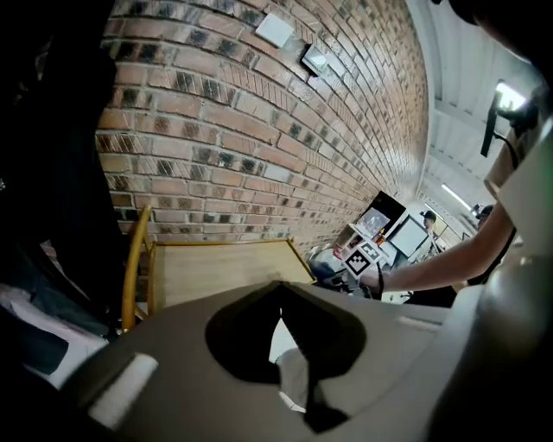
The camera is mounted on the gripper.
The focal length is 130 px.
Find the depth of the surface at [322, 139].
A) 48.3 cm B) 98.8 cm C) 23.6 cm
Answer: A
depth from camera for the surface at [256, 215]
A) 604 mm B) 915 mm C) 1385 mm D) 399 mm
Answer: A
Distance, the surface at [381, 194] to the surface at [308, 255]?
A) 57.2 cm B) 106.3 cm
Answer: B
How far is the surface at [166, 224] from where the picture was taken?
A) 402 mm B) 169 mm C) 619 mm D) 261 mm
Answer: A
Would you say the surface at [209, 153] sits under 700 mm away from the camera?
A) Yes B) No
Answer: A
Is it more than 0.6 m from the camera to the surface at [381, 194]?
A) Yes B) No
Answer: A
